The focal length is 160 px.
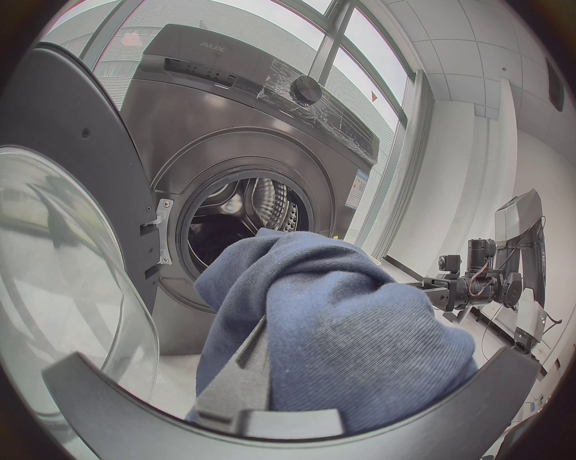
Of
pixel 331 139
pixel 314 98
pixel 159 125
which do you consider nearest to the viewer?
pixel 159 125

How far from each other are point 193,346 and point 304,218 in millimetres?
530

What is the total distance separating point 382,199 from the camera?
5.846 feet

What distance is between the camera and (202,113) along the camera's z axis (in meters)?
0.185

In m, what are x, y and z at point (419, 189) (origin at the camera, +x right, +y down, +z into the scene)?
(1.980, -0.592, 1.850)

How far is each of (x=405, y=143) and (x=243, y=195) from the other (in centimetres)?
209.6

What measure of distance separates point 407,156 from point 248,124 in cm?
207.9

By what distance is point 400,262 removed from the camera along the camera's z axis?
6.758 ft

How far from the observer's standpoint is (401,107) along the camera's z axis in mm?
1403

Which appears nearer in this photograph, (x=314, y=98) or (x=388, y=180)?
(x=314, y=98)

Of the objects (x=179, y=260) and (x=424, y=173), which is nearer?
(x=179, y=260)

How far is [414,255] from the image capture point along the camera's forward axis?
1.901 m

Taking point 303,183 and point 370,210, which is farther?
point 370,210

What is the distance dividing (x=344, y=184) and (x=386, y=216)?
65.98 inches

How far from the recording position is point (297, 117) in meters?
0.250

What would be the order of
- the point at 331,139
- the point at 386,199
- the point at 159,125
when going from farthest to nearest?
1. the point at 386,199
2. the point at 331,139
3. the point at 159,125

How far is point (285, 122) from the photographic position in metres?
0.248

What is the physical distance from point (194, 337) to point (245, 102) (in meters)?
0.583

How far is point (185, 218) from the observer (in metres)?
0.244

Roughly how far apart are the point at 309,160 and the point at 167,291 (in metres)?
0.419

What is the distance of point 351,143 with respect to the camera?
1.081ft

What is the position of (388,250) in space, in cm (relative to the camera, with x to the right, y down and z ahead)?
(157.7, 33.3, 216.1)

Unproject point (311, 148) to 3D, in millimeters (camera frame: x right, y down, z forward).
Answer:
(51, -166, 299)
